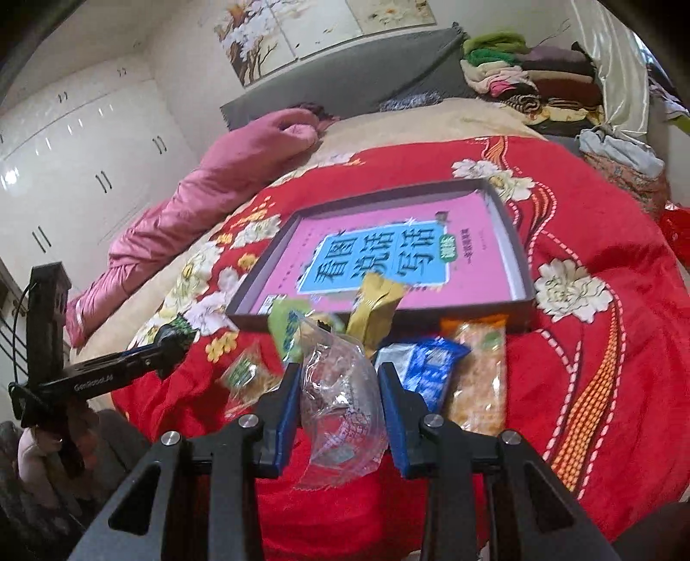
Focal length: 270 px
dist the point at column 368, row 487 to the point at column 358, row 463?
a. 8.1 cm
b. 14.1 cm
c. 4.7 cm
Answer: a. 8.1 cm
The point at column 412, row 326 or the point at column 368, row 487, which one's closer?
a. the point at column 368, row 487
b. the point at column 412, row 326
Answer: a. the point at column 368, row 487
How far from the camera would you say the point at column 358, row 463 is?
a. 17.2 cm
b. 9.0 cm
c. 32.8 cm
Answer: b. 9.0 cm
